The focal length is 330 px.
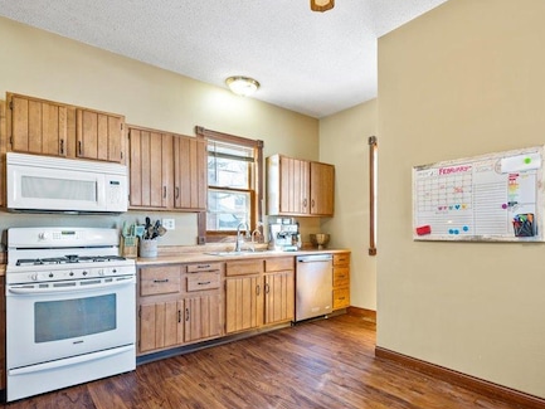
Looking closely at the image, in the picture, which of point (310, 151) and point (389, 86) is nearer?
point (389, 86)

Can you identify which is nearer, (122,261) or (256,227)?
(122,261)

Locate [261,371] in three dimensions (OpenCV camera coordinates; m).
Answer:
(-0.08, 1.40, 2.68)

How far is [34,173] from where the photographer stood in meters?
2.90

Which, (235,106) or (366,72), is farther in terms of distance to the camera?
(235,106)

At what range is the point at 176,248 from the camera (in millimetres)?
3808

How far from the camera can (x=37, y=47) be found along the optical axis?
10.9 ft

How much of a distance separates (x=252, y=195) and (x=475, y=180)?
113 inches

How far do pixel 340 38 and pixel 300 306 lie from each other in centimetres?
293

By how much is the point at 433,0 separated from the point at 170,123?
2.82m

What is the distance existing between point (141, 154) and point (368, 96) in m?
2.82

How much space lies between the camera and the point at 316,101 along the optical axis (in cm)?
457

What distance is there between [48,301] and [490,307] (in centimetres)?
318

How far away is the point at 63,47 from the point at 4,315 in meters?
2.37

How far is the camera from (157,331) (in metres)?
3.03

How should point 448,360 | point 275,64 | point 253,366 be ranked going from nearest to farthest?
point 448,360 → point 253,366 → point 275,64

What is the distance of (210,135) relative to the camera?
4.15 metres

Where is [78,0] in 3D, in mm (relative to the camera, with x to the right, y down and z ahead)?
(-1458, -1561, 2938)

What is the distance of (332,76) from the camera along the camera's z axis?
151 inches

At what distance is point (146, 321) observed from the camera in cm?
299

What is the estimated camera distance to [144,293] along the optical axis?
9.88 feet

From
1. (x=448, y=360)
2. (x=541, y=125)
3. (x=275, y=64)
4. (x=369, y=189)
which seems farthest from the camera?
(x=369, y=189)

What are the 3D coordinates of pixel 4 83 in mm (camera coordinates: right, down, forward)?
(-2161, -973, 3169)
